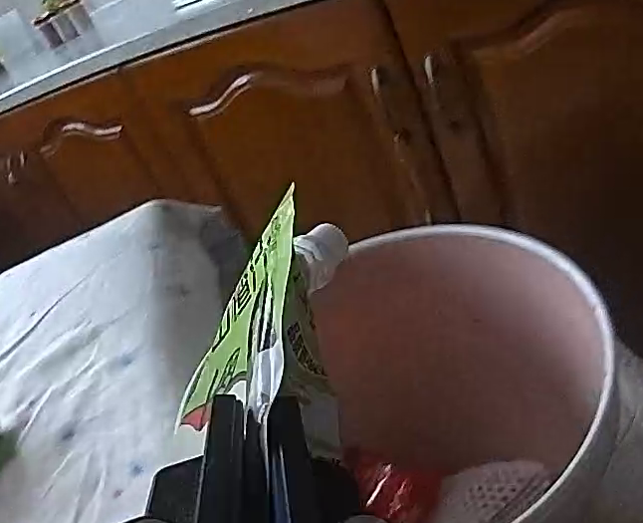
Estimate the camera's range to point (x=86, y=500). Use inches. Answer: 11 inches
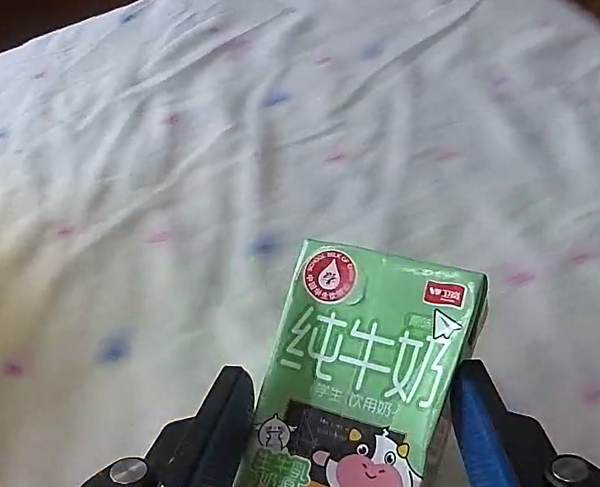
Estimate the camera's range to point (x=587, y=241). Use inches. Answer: 8 inches
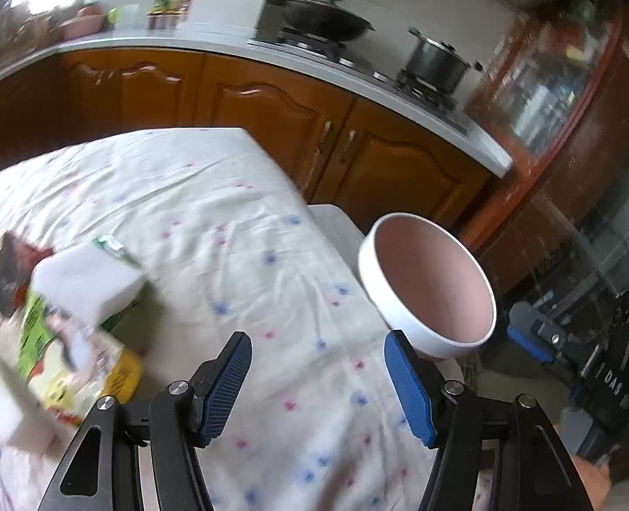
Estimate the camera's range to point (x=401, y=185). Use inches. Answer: 30 inches
